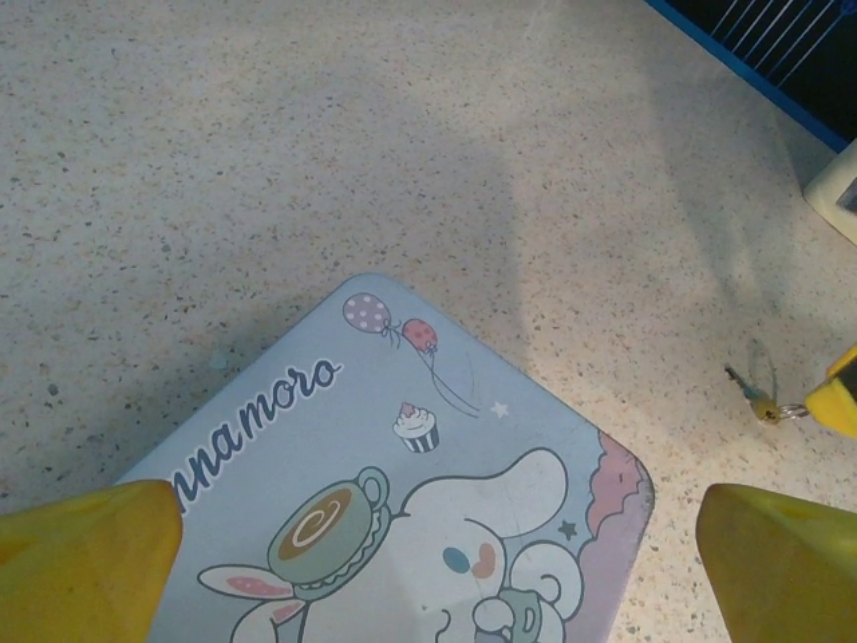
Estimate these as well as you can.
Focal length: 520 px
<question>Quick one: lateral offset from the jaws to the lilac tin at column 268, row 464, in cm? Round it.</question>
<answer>5 centimeters left</answer>
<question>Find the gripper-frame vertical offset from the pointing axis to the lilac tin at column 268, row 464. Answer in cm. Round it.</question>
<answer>3 centimeters down</answer>
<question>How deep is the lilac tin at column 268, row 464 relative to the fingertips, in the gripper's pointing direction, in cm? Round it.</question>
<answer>4 centimeters</answer>
